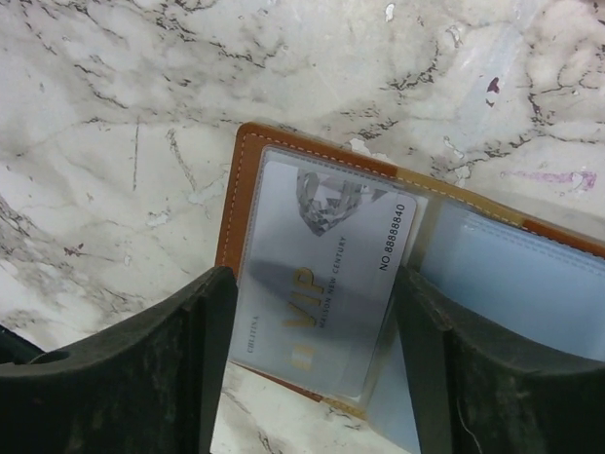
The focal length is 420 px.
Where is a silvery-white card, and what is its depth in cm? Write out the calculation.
Location: (330, 222)
Edges: (245, 255), (389, 297)
Apparent size = sqrt((389 - 245)^2 + (297 - 255)^2) = 150 px
Physical size: about 5.2 cm
Distance = focal length * physical size / apparent size = 420 * 5.2 / 150 = 14.6 cm
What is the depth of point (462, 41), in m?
0.12
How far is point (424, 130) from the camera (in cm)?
13.6
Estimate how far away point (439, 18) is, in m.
0.12
